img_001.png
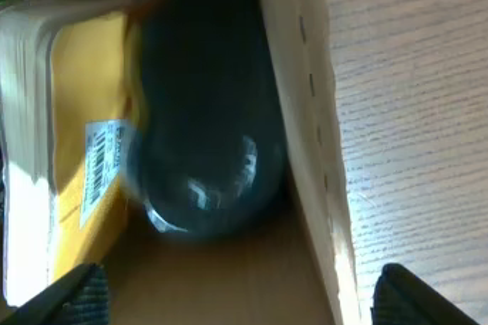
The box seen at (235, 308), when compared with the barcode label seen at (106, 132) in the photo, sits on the right.
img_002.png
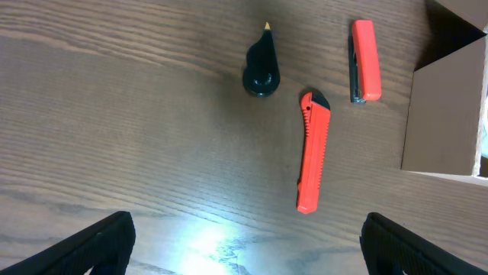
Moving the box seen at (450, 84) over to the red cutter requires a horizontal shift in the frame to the left.
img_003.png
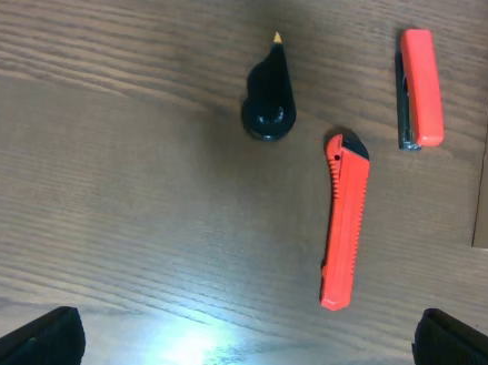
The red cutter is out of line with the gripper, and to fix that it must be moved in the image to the left.
